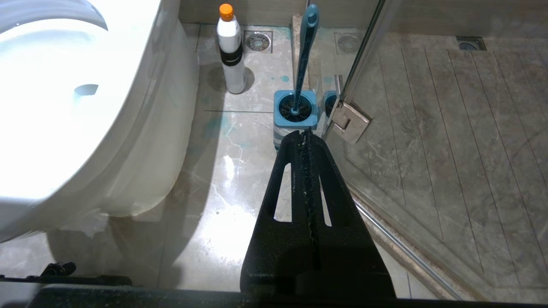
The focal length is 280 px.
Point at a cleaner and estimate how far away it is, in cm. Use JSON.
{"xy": [229, 32], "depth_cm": 64.0}
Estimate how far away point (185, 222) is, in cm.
67.9
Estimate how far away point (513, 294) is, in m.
0.612
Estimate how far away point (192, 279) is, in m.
0.627
